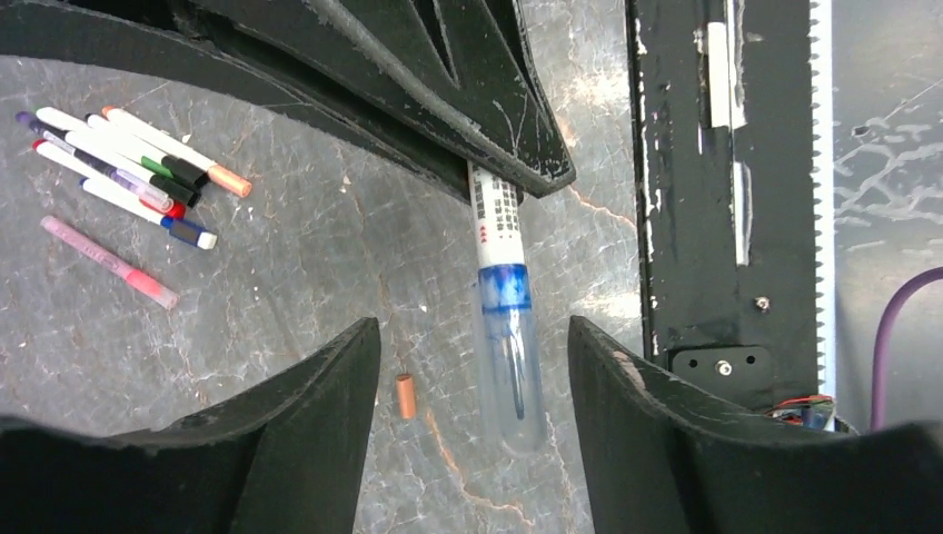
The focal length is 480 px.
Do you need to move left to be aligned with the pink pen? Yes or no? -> yes
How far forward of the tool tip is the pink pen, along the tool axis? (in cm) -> 14.8 cm
